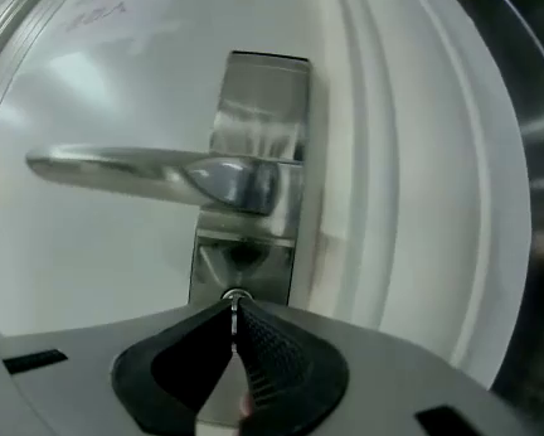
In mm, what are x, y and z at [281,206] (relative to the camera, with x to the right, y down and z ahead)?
(6, -7, 120)

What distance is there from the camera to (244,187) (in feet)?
0.22

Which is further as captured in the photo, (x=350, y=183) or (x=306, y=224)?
(x=306, y=224)

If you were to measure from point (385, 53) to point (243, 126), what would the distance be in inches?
4.91

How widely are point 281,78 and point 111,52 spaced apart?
0.631ft

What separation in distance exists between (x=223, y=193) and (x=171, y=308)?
108 millimetres

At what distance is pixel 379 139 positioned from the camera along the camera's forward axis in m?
0.11

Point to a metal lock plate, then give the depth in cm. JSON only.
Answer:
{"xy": [265, 98], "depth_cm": 12.8}

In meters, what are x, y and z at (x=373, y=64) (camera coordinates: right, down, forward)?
(0.078, -0.107, 0.110)

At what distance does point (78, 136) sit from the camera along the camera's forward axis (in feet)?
0.37

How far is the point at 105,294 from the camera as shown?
0.11 meters

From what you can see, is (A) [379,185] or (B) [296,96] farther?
(B) [296,96]

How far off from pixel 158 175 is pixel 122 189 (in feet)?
0.08

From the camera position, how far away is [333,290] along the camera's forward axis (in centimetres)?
11.1

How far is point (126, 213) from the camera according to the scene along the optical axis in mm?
119

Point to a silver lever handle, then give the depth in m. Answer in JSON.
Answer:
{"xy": [158, 172], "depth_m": 0.060}

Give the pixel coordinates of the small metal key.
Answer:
(237, 301)

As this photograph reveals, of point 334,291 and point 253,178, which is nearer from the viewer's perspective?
point 253,178

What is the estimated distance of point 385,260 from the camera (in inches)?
4.09

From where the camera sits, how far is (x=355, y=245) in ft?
0.35
